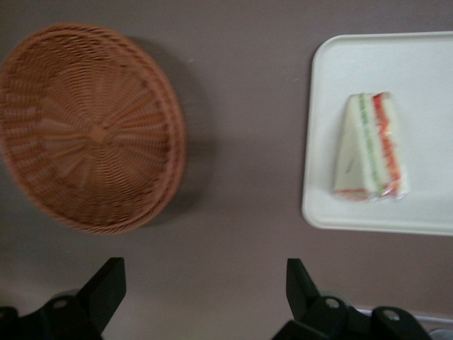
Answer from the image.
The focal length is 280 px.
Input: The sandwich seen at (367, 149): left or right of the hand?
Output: Right.
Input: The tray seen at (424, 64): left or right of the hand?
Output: Right.
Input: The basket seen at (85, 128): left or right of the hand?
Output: Left.
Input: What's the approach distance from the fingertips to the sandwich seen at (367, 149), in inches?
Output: The sandwich seen at (367, 149): 7.4 in.
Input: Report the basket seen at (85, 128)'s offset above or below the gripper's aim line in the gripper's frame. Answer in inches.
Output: You'd move 3.1 in up.
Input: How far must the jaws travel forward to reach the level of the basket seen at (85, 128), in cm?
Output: It's 27.8 cm.
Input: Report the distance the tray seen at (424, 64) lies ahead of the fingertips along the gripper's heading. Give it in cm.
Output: That'd be 20.9 cm.
